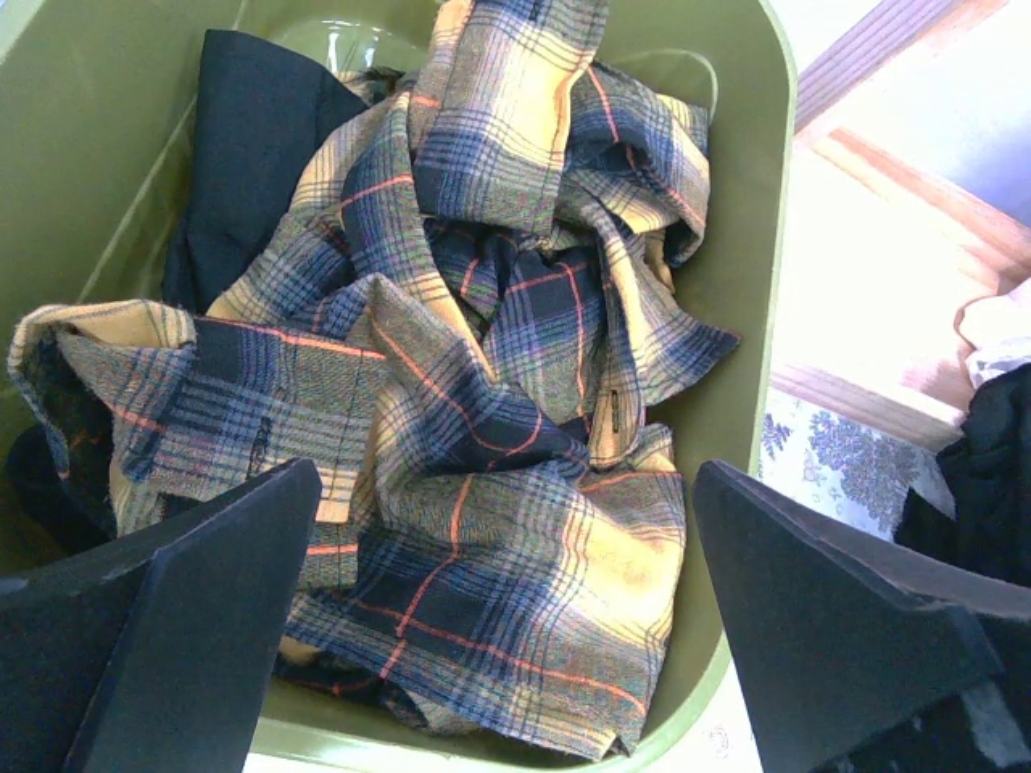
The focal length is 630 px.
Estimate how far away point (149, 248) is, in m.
0.29
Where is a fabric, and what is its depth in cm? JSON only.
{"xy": [986, 467], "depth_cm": 48.8}
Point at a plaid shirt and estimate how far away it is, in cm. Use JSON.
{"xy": [456, 329], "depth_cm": 21.8}
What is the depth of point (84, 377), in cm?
15.8
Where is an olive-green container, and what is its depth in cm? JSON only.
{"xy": [99, 73], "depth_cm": 21.5}
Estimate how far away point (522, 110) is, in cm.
23.6
